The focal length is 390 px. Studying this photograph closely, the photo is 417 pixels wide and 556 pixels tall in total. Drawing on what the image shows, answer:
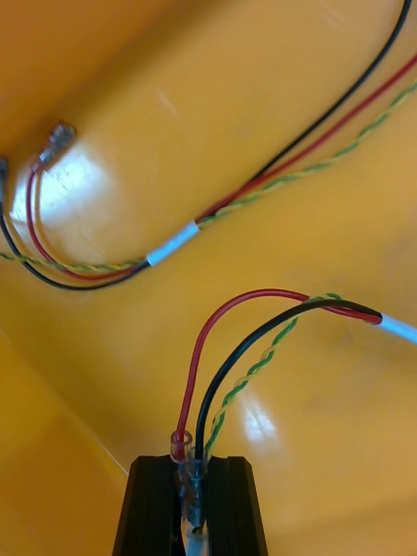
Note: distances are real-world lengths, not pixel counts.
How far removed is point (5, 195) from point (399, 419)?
18.8cm

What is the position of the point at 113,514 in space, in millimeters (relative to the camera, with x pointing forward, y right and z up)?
(183, -46, -113)

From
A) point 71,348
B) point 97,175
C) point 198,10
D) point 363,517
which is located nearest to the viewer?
point 198,10

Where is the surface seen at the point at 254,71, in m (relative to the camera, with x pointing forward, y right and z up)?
(0.126, 0.015, 0.067)

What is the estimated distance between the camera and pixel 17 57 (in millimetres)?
96

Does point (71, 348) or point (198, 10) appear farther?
point (71, 348)

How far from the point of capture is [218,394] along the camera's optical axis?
175 millimetres

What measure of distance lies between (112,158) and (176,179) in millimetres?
25

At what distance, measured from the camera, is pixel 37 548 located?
0.14m

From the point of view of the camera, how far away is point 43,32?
0.09m

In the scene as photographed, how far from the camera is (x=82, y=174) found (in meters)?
0.14

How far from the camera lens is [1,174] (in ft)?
0.47

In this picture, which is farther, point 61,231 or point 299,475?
point 299,475

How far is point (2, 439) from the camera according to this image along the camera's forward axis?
15.3 cm

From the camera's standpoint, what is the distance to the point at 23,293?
0.544ft

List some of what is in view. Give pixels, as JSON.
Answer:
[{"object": "cable", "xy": [403, 331]}]

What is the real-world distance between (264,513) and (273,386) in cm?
8.0

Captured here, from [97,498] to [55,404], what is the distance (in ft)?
0.16
